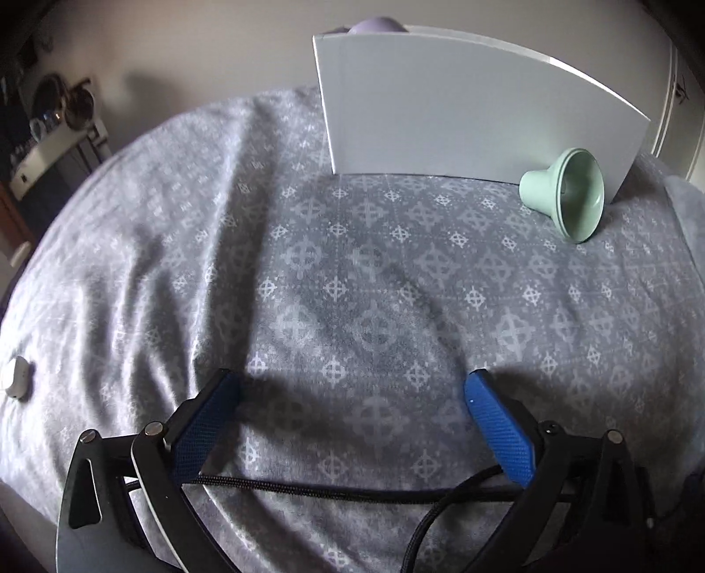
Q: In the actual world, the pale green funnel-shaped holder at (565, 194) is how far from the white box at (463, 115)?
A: 9.6cm
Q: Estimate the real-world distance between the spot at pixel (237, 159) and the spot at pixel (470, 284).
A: 20.3cm
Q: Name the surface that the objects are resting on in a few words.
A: Grey patterned fabric
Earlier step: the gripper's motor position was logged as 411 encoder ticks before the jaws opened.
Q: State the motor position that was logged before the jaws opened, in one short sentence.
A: The logged motor position was 411 encoder ticks.
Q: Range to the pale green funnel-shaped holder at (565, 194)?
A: 14.3cm
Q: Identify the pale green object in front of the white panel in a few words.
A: A flared, funnel-shaped cup
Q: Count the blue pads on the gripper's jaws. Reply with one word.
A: Two
